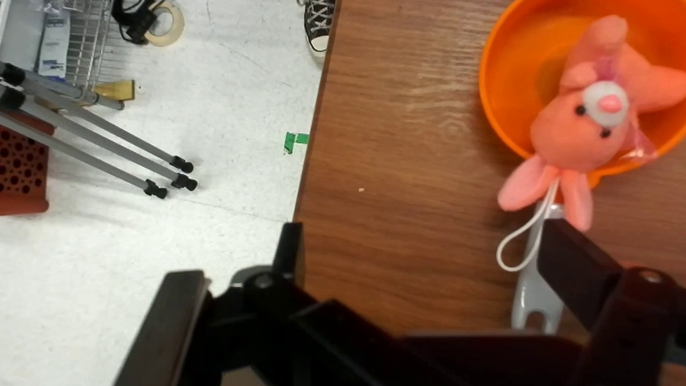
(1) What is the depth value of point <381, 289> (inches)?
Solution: about 9.2 in
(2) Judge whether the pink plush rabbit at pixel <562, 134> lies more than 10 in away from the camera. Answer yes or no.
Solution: no
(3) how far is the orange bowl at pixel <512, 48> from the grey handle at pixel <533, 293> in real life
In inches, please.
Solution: about 4.7 in
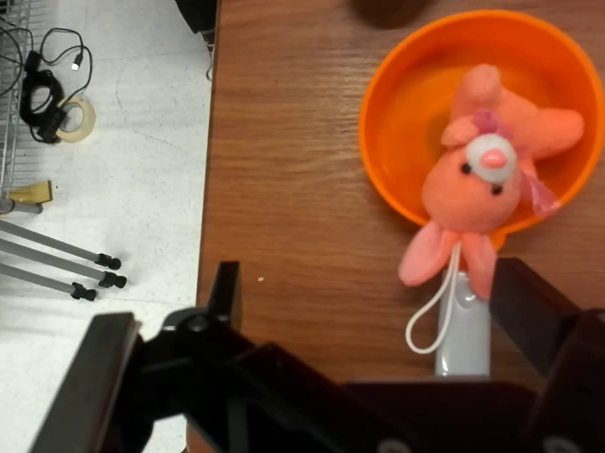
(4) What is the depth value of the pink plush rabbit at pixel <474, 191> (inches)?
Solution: about 6.8 in
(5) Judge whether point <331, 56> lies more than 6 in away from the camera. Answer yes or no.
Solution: yes
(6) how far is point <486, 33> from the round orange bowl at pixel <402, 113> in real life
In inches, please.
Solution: about 1.8 in
